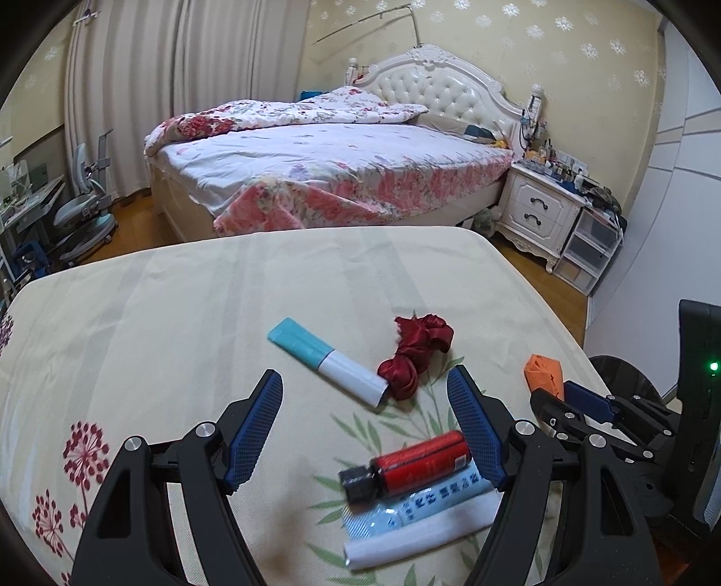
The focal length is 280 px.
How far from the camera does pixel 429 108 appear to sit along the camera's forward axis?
1.803 m

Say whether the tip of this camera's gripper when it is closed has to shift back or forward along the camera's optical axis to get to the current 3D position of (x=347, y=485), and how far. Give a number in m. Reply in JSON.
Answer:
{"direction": "back", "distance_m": 0.019}

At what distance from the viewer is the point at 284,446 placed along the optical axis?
0.138m

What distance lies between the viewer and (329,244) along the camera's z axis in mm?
291

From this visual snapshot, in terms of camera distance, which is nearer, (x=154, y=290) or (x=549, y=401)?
(x=549, y=401)

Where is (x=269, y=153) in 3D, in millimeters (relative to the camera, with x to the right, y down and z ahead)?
(-228, -360, 567)

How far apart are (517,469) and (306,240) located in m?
0.281

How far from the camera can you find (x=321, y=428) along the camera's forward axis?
0.492 feet

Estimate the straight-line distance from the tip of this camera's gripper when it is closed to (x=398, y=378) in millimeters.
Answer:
40

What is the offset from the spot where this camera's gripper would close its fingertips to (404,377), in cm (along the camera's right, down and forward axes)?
(2.4, 1.0, 3.2)

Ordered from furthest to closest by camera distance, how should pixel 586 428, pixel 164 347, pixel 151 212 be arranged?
pixel 151 212, pixel 164 347, pixel 586 428

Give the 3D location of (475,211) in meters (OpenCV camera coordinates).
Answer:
(0.608, -0.502, 1.370)

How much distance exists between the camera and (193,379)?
0.519 feet

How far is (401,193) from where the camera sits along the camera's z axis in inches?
29.79

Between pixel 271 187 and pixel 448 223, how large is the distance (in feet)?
3.083

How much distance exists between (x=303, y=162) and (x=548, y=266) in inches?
65.16

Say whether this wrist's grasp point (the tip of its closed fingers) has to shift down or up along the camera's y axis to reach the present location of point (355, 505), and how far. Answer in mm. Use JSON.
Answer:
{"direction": "down", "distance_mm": 71}

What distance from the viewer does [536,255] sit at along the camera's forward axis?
154.3cm

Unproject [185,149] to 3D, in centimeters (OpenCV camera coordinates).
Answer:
(-65.2, -55.8, 73.6)

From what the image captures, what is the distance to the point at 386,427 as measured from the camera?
0.155 meters

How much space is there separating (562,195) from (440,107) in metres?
1.185

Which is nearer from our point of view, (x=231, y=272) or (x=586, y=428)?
(x=586, y=428)

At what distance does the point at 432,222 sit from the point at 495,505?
1019 millimetres

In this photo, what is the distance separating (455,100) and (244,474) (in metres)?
2.375

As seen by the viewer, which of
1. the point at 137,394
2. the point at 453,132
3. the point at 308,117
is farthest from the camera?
the point at 453,132

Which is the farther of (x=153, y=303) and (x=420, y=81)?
(x=420, y=81)

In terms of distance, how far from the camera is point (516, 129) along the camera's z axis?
1465 mm
